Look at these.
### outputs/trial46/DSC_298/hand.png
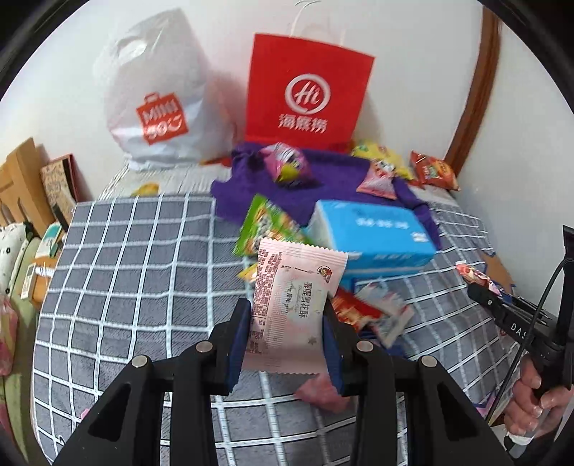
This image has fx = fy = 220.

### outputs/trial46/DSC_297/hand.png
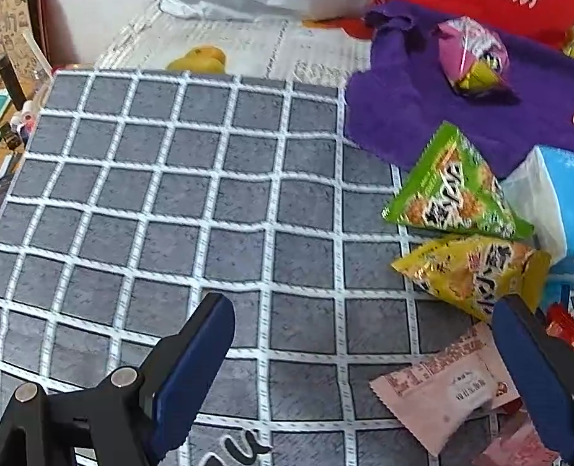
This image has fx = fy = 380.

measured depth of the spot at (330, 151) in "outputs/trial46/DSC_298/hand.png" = 43.7 cm
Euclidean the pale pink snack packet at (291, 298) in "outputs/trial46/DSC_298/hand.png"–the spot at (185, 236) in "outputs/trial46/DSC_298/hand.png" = 21.2 cm
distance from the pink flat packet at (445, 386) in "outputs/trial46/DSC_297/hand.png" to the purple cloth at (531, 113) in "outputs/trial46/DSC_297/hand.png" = 29.3 cm
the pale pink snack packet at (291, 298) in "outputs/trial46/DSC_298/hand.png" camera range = 10.4 cm
